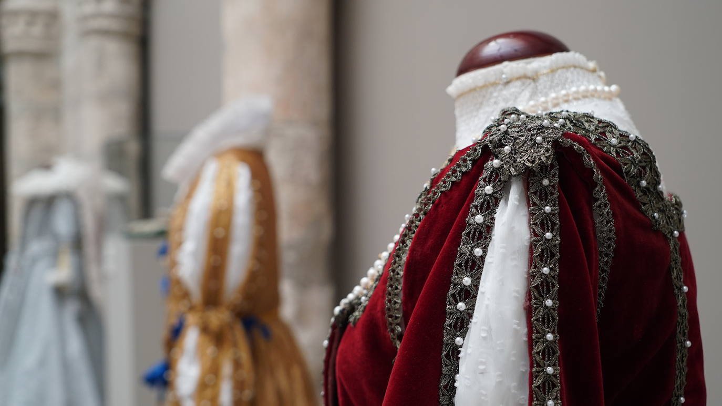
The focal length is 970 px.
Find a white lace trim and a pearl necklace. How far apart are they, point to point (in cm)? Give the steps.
White lace trim: at (518, 71), depth: about 103.9 cm
Pearl necklace: at (571, 96), depth: about 104.5 cm
Gap in the image plane: about 6.4 cm
Depth gap = 104.5 - 103.9 = 0.6 cm
Straight-line distance = sqrt(gap in the image plane^2 + depth gap^2) = sqrt(6.4^2 + 0.6^2) = 6.4 cm
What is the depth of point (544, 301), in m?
0.88
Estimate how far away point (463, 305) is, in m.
0.91
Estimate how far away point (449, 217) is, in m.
0.96
